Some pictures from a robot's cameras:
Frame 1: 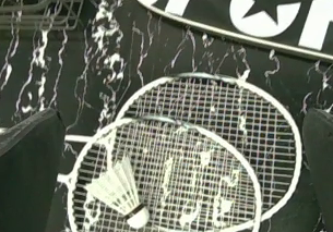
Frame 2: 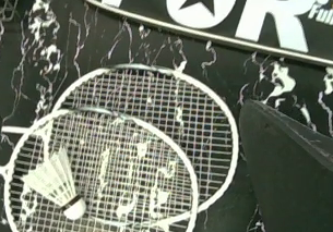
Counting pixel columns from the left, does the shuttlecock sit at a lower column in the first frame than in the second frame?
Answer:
No.
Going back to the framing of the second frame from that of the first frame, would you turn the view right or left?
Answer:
Right.
